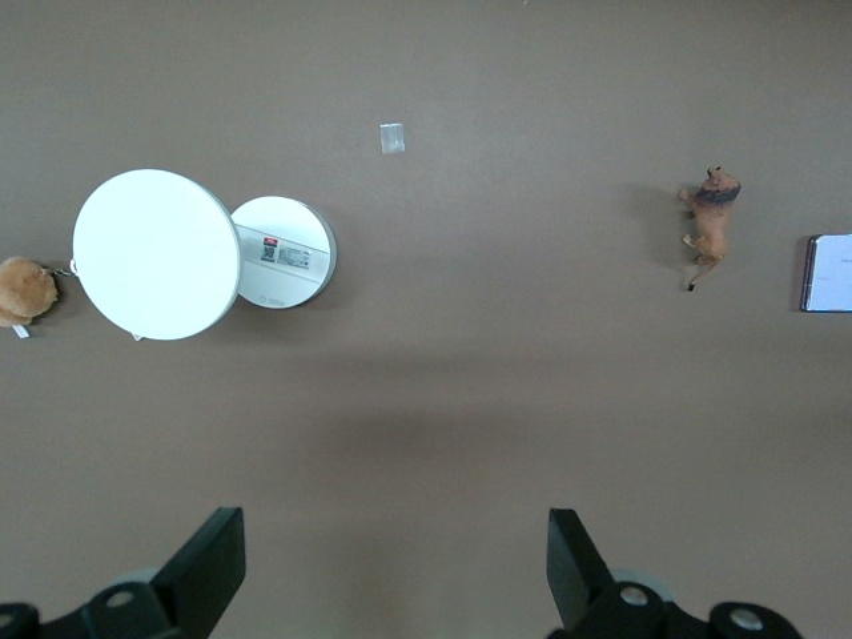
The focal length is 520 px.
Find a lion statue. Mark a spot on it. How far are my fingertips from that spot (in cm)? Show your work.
Where the fingertips would meet: at (397, 520), depth ≈ 16.4 cm
Lion statue: at (711, 205), depth ≈ 51.0 cm
Ahead = object depth - fingertip depth = 51.0 - 16.4 = 34.6 cm
Right of the fingertips ≈ 29.1 cm
Down from the fingertips ≈ -18.1 cm
Total distance = √(ahead² + right² + down²) = √(34.6² + 29.1² + (-18.1)²) = 48.7 cm
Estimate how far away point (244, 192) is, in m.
0.559
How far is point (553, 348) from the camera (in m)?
0.588
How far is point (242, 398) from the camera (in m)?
0.599
